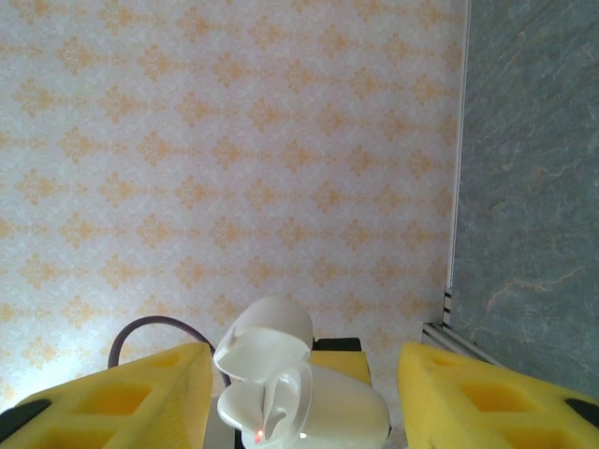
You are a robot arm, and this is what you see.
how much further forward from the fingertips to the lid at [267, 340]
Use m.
0.012m.
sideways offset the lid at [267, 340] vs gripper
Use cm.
Left 1.1cm.
